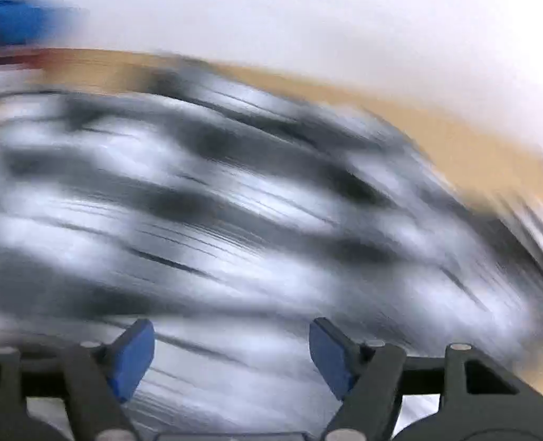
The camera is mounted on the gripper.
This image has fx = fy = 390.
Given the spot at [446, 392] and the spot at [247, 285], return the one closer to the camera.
the spot at [446, 392]
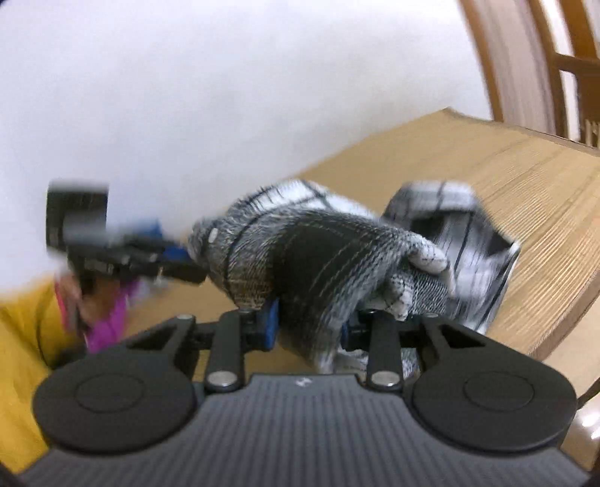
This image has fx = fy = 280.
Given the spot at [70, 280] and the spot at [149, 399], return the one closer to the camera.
the spot at [149, 399]
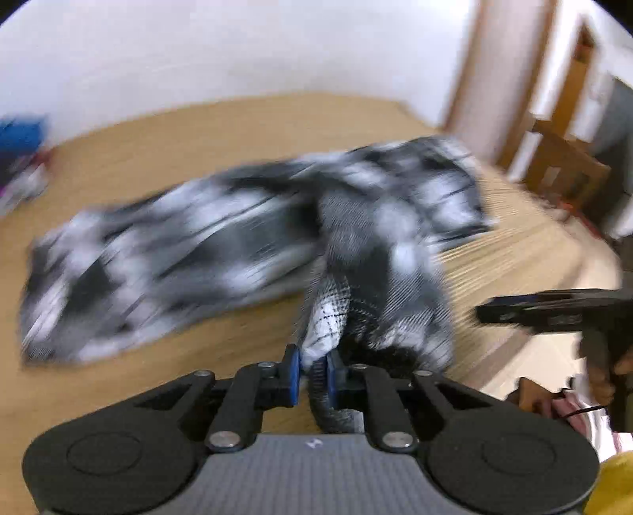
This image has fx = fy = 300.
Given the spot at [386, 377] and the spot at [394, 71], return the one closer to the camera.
the spot at [386, 377]
